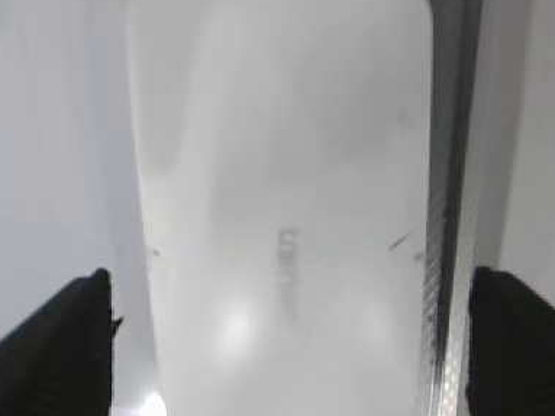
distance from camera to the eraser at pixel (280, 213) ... 147 millimeters
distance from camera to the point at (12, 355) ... 92 millimeters
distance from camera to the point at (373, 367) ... 163 millimeters
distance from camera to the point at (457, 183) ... 172 millimeters
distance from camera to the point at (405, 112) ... 141 millimeters
